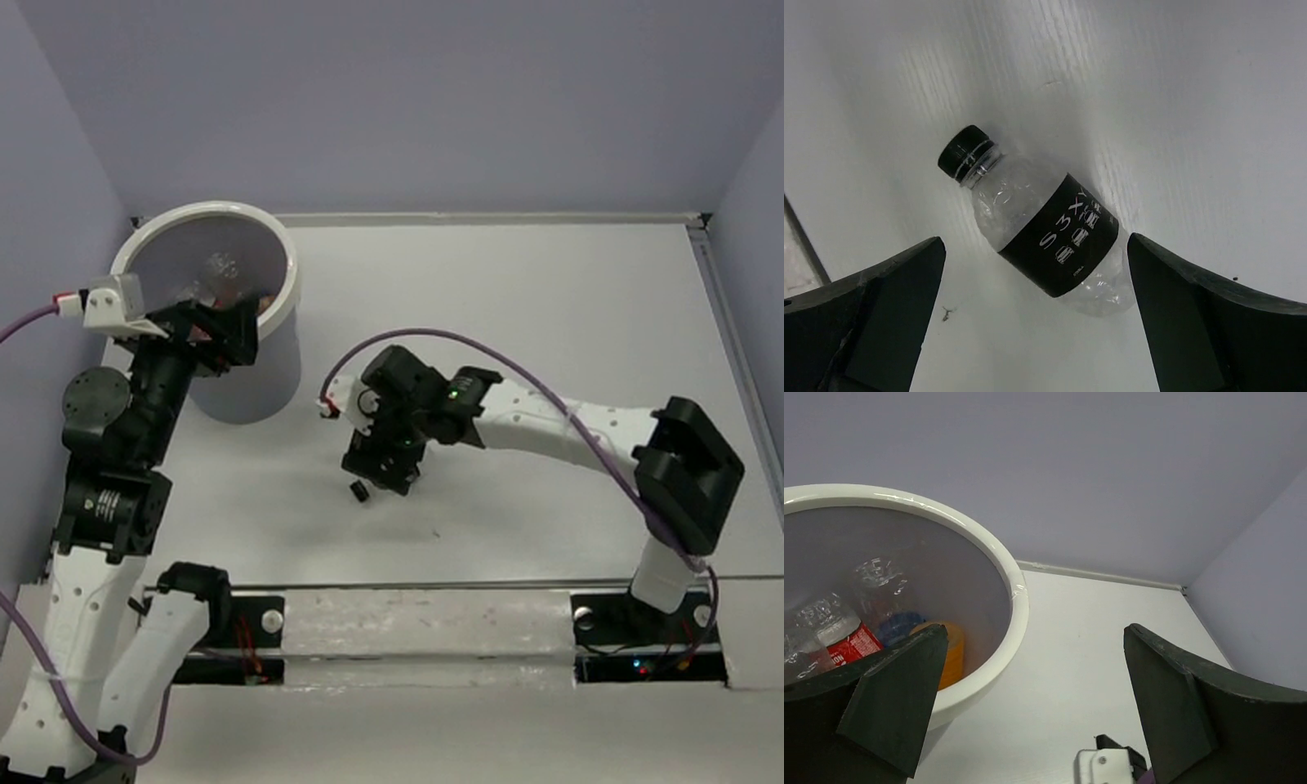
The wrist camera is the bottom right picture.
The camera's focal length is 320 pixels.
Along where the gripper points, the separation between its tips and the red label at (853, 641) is 0.09 metres.
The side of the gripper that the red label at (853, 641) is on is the left.
